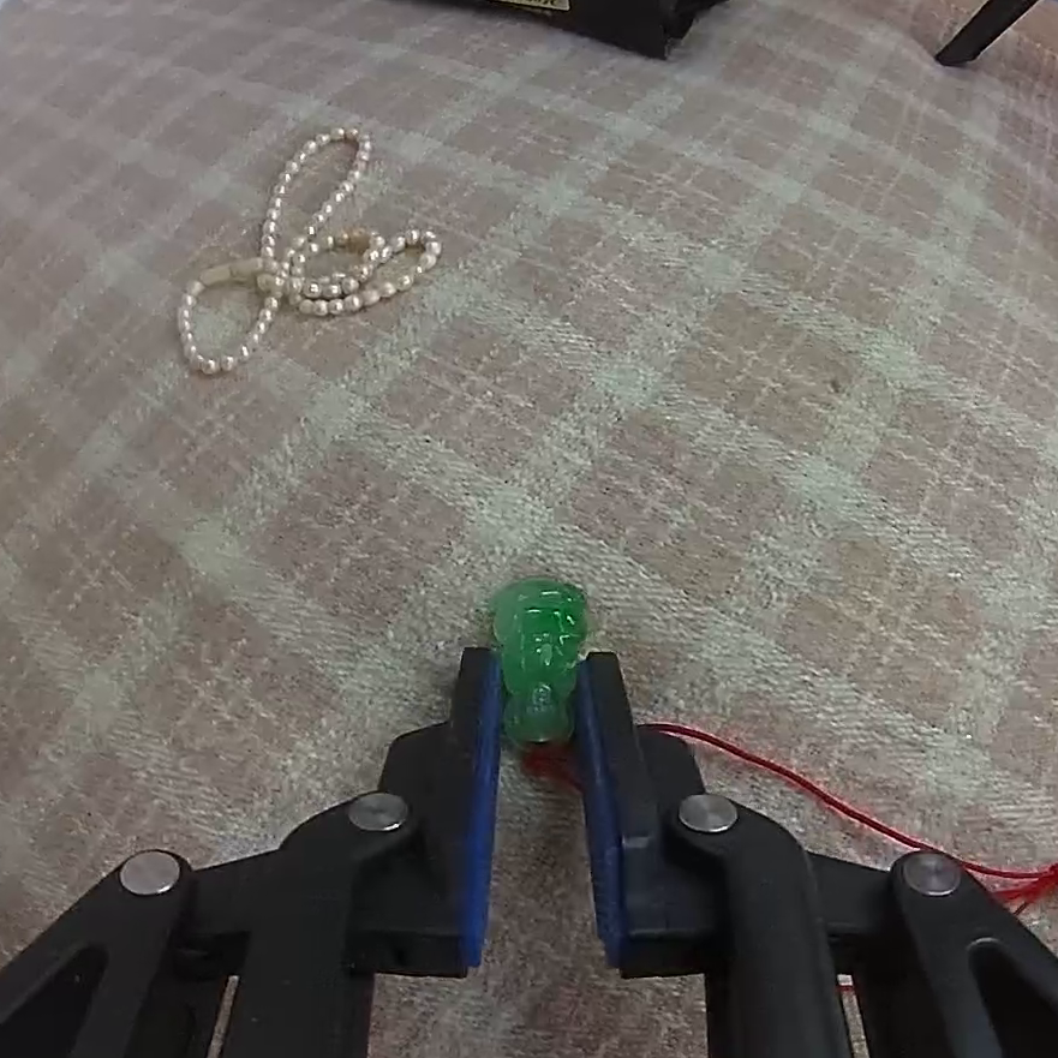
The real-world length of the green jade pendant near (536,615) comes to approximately 29 millimetres.
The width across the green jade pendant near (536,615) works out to 13 millimetres.
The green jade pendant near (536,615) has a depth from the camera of 125 millimetres.
